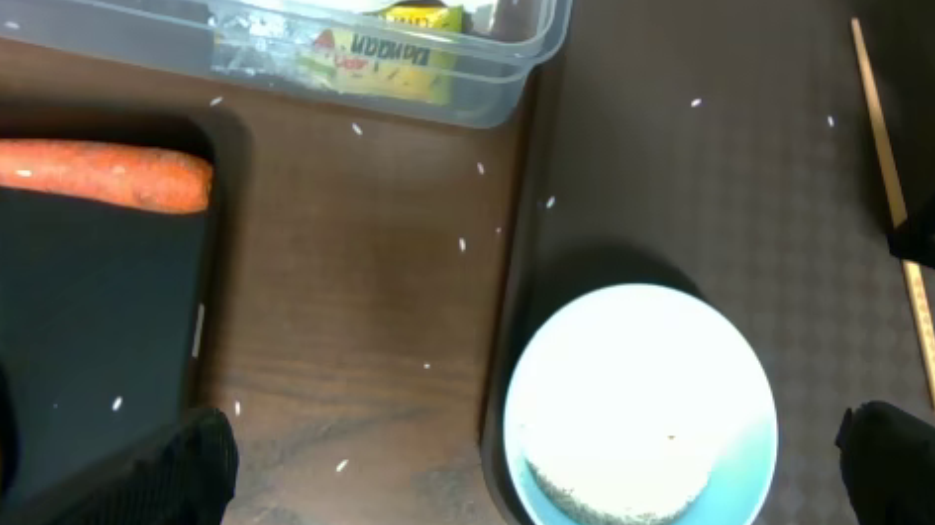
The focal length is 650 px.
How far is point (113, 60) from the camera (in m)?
0.324
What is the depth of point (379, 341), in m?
0.309
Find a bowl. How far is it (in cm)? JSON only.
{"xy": [636, 357], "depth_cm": 30.6}
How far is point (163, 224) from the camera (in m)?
0.301
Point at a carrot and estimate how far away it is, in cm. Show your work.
Position in the image: (147, 179)
Edge pixels: (52, 193), (60, 142)
Apparent span = √((60 - 52)² + (193 - 142)²) = 52 px
True span ≈ 2.3 cm
Distance = focal length × true span / apparent span = 650 × 2.3 / 52 = 28.7 cm
